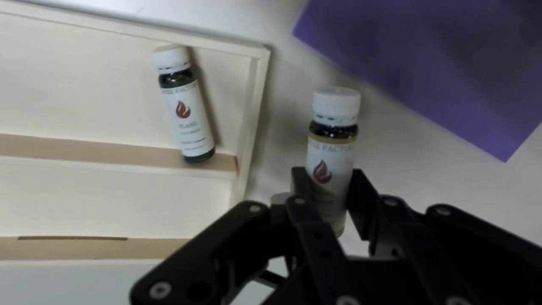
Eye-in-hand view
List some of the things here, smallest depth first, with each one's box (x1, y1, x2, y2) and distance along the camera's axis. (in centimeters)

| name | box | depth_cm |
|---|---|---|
| white wooden tray | [0, 0, 270, 259] | 21.4 |
| purple paper sheet | [293, 0, 542, 162] | 25.2 |

